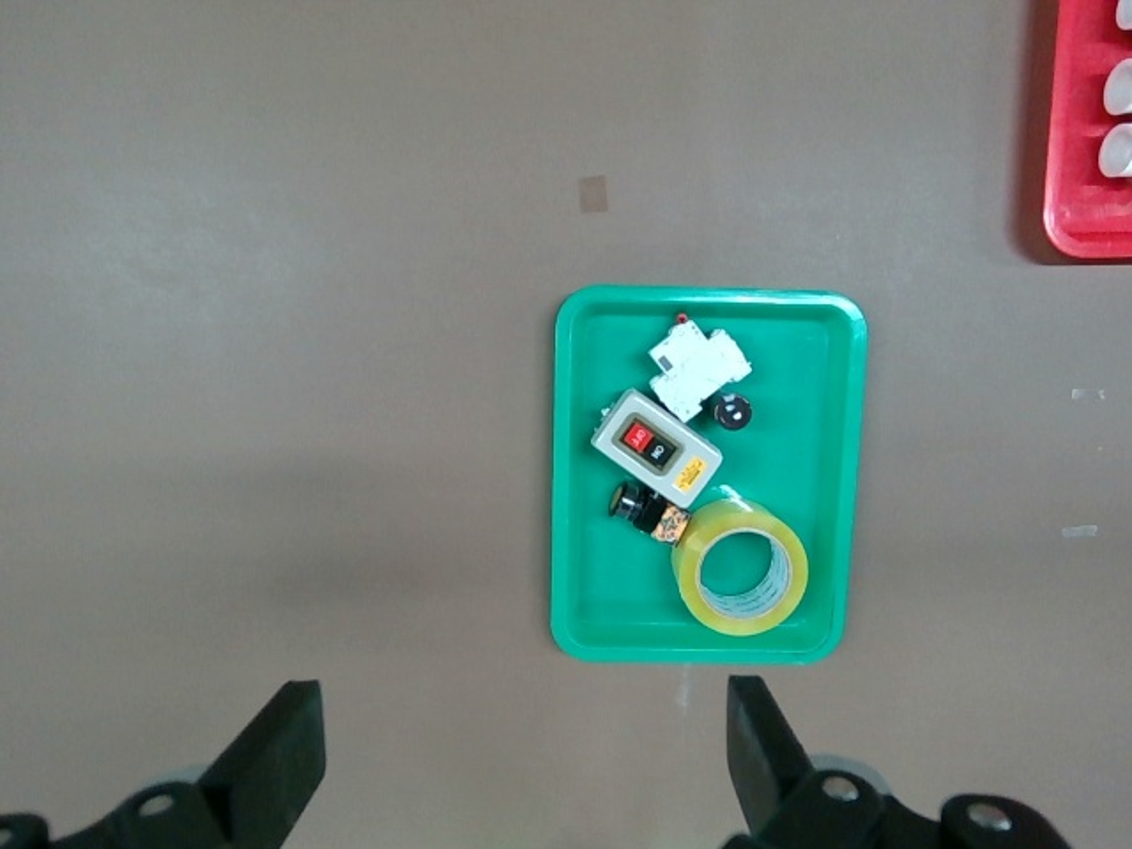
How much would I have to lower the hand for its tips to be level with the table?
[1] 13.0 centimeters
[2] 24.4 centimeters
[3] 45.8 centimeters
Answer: [3] 45.8 centimeters
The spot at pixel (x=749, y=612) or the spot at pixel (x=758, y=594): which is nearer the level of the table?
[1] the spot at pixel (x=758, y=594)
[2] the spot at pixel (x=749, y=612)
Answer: [1] the spot at pixel (x=758, y=594)
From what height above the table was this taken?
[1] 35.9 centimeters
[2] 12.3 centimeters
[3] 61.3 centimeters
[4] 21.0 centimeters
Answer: [3] 61.3 centimeters
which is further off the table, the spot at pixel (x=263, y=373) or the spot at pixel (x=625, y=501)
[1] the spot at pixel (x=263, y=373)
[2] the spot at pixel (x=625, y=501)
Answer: [2] the spot at pixel (x=625, y=501)
